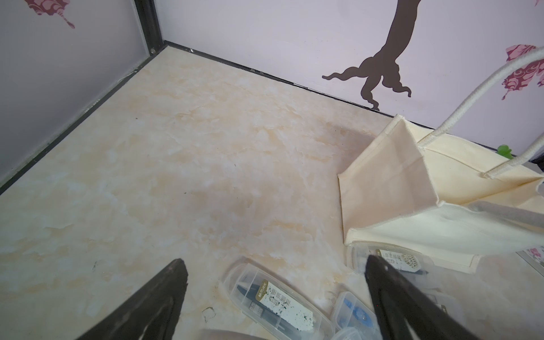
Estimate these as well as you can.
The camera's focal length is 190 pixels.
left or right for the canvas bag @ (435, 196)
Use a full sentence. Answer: Horizontally, the canvas bag @ (435, 196) is offset from the gripper to the right.
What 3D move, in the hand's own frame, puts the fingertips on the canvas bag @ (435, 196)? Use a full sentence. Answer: The gripper should go 0.158 metres to the right, 0.024 metres down and 0.090 metres forward.
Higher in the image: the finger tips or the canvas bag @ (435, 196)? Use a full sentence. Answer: The canvas bag @ (435, 196) is higher in the image.
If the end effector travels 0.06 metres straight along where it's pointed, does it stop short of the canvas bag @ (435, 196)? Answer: Yes.
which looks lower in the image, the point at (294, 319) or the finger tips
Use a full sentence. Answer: In the image, the point at (294, 319) appears lower than the finger tips.
